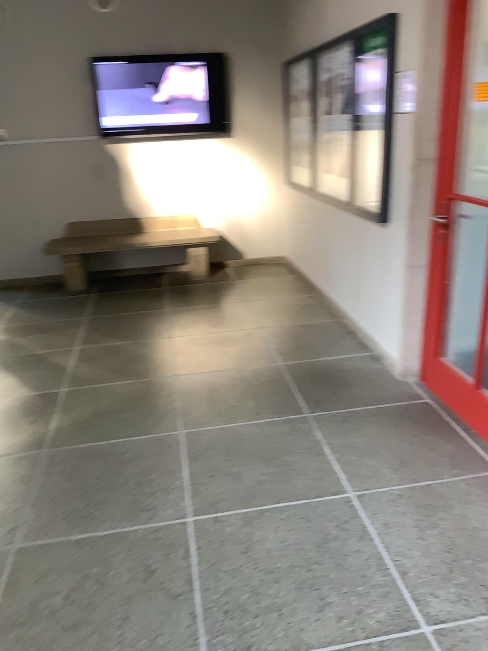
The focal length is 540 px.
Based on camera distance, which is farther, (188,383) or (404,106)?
(188,383)

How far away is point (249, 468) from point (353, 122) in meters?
2.35

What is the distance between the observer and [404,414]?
2896 millimetres

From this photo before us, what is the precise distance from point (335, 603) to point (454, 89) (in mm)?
2239

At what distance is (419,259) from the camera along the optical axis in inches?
115

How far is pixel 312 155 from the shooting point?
453cm

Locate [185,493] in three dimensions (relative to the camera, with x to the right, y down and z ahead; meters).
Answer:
(-0.26, 0.74, 2.37)

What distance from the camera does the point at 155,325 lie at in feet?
14.3

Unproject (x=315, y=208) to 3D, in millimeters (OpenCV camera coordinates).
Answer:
(604, -991, 4676)

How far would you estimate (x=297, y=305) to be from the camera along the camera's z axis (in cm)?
463

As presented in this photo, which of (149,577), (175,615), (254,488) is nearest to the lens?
(175,615)

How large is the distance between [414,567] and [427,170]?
6.04 ft

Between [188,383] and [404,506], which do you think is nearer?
[404,506]

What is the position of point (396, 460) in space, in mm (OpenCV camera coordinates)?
(702, 633, 2514)

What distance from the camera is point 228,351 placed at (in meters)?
3.80

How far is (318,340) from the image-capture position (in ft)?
12.7

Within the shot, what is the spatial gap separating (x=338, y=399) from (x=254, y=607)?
147 cm

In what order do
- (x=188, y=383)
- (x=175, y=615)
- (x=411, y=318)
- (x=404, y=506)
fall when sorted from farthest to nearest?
1. (x=188, y=383)
2. (x=411, y=318)
3. (x=404, y=506)
4. (x=175, y=615)

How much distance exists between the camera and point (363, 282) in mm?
3736

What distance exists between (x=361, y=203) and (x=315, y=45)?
1524 mm

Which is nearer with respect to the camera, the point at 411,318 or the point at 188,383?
the point at 411,318

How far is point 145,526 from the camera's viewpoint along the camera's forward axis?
7.17 ft

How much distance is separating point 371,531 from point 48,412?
76.1 inches
